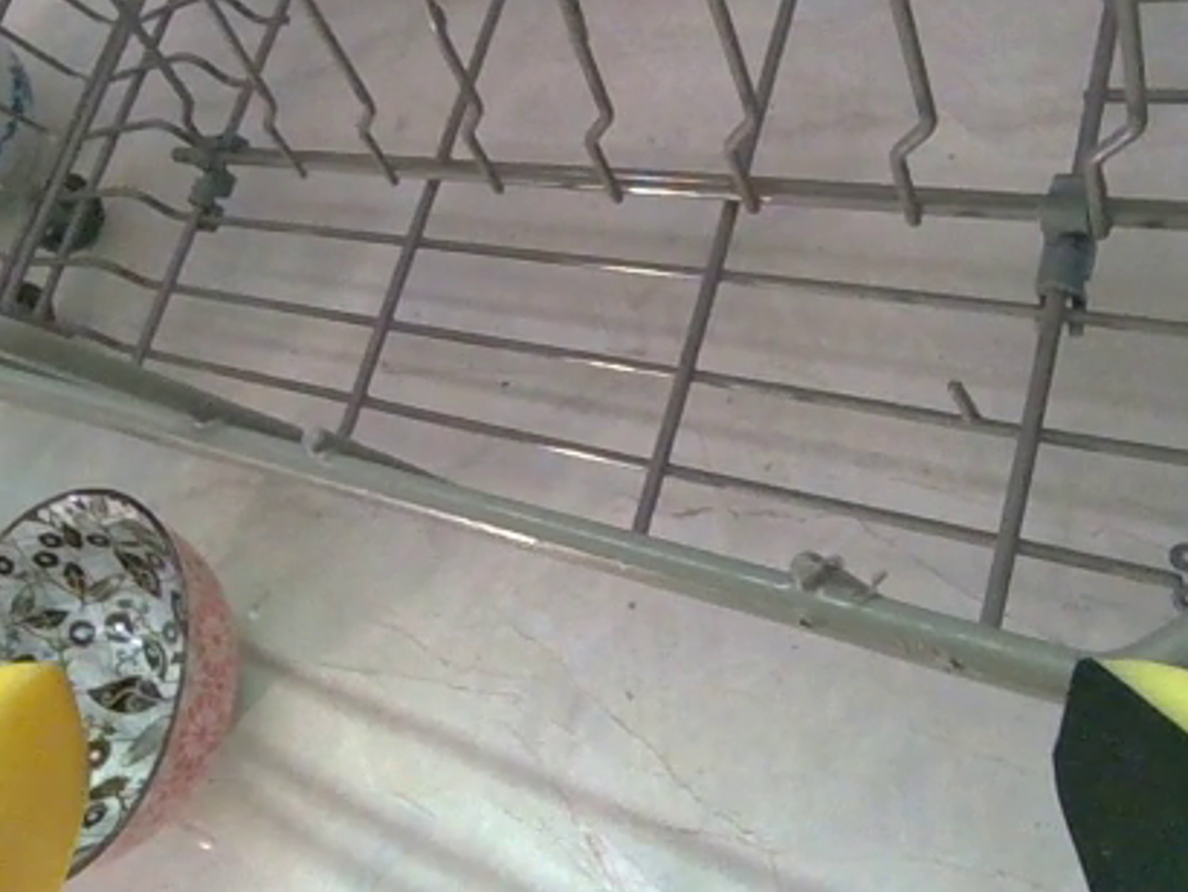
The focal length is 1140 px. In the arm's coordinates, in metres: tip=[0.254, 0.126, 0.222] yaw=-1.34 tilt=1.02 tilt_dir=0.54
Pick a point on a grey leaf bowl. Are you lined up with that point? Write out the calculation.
Grey leaf bowl: pixel (79, 638)
Going straight down, the gripper lands at: (981, 828)
Error right in the image ≈ -0.279 m
Error up in the image ≈ 0.064 m
Image right, in the arm's axes = (cos(yaw), sin(yaw)) = (cos(-1.34), sin(-1.34)) = (0.229, -0.973)
Image up, in the arm's axes = (-sin(yaw), cos(yaw)) = (0.973, 0.229)
Move = error right × image right + error up × image up = -0.279 × (0.229, -0.973) + 0.064 × (0.973, 0.229) = (-0.002, 0.286) m
Goal = tip + move = (0.254, 0.126) + (-0.002, 0.286) = (0.252, 0.412) m
Distance to move = √((-0.002)² + 0.286²) = 0.286 m
Lined up (within 0.02 m)? 0.286 ≥ 0.02, so no
